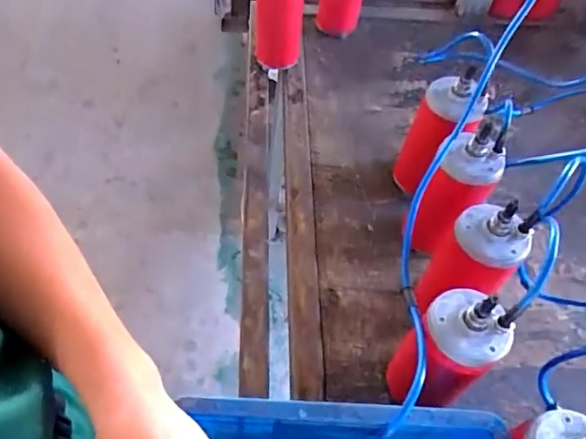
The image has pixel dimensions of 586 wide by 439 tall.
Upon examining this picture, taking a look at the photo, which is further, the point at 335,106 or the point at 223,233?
the point at 223,233

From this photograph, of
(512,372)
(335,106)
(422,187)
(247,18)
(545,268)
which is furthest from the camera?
(247,18)

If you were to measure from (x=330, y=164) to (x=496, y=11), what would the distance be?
473 millimetres

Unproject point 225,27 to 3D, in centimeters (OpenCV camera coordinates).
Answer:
(-14.2, -39.8, 105.9)

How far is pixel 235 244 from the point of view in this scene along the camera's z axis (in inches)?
65.62

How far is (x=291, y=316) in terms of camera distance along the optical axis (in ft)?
2.02

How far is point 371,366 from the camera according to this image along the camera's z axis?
0.63 m

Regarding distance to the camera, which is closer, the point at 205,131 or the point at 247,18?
the point at 247,18

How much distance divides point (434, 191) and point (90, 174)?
137.5cm

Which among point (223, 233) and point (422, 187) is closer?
point (422, 187)

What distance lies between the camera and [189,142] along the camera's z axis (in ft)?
5.52

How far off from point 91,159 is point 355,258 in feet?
4.26

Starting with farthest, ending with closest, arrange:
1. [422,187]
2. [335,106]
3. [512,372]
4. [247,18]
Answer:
[247,18] > [335,106] > [512,372] > [422,187]

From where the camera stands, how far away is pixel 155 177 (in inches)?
64.73

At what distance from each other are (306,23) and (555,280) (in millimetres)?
608

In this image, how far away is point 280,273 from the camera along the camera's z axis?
153.6cm

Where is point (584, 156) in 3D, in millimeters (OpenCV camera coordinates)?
(289, -63, 537)

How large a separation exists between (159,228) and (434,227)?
114.9cm

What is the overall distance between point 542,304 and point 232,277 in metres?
1.01

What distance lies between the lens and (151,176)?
1644 mm

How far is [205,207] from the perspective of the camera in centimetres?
159.7

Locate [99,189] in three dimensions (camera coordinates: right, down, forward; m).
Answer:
(-0.646, -0.100, 1.662)

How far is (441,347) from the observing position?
1.562 feet
